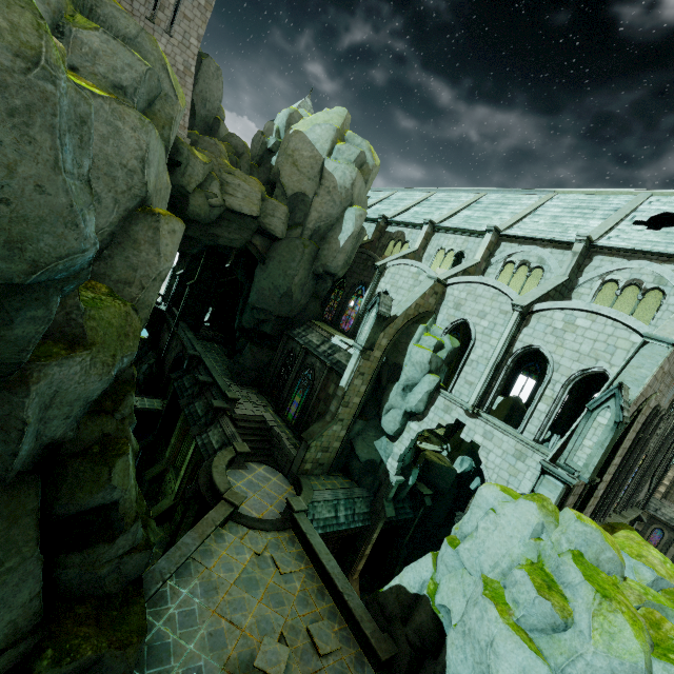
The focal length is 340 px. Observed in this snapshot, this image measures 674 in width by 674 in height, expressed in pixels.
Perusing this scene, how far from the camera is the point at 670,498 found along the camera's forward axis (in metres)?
32.3

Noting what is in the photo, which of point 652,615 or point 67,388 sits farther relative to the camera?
point 652,615

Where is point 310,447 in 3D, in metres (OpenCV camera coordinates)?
(-1.66, 6.80, 20.81)

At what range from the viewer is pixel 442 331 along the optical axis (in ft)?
72.0

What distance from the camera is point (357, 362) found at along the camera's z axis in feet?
67.7

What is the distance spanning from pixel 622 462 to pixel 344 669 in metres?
14.7

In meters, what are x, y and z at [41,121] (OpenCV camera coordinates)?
(-3.86, -2.81, 4.40)

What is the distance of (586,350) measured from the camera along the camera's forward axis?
16.0m

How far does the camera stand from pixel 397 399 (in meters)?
21.8

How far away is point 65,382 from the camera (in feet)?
26.7

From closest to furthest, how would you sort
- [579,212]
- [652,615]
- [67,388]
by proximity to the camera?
[67,388], [652,615], [579,212]

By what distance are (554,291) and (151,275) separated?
66.9 feet

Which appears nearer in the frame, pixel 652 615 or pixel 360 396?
pixel 652 615

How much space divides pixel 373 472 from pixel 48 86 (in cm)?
2326

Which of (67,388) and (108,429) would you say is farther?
(108,429)

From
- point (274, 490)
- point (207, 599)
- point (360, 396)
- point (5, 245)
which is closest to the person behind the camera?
point (5, 245)

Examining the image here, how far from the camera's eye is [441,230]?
28.0 m

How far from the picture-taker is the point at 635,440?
15391 millimetres

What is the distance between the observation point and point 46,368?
7570 mm

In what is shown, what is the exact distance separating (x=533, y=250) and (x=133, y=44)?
75.9ft

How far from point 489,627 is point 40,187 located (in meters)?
14.2

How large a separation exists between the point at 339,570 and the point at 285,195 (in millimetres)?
24120

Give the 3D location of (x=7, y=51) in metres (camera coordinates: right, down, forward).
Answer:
(-3.82, -3.32, 3.92)
